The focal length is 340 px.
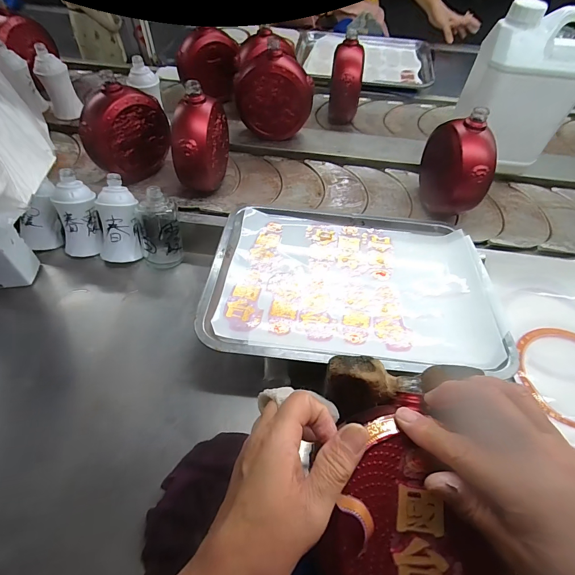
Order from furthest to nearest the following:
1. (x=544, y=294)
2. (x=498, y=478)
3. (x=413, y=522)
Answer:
(x=544, y=294) → (x=413, y=522) → (x=498, y=478)

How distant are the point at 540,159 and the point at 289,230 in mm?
488

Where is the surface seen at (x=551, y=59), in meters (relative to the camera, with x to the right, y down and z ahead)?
(0.386, -0.333, 0.499)

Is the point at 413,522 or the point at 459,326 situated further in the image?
the point at 459,326

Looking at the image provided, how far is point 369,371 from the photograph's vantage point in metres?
0.268

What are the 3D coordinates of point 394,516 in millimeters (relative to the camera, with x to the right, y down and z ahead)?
(68, 146, 217)

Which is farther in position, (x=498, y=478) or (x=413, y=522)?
(x=413, y=522)

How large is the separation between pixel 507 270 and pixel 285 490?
45.4cm

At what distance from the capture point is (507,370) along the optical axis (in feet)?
1.134

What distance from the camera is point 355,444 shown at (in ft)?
0.693

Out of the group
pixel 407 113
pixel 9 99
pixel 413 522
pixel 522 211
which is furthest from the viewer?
pixel 407 113

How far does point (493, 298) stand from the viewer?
412 mm

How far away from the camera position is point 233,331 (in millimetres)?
377

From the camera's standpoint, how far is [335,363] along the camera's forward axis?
0.267 meters

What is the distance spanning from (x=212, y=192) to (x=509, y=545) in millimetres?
563

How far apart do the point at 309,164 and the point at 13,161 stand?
1.488ft

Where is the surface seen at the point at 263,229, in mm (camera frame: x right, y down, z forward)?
(-34, -84, 495)

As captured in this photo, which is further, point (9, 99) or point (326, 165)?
point (326, 165)

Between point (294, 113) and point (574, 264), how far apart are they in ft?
1.691

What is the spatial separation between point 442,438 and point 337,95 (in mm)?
678

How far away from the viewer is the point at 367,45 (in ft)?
3.127

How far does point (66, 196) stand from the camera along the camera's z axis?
1.549 feet

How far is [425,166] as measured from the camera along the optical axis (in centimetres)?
57.5
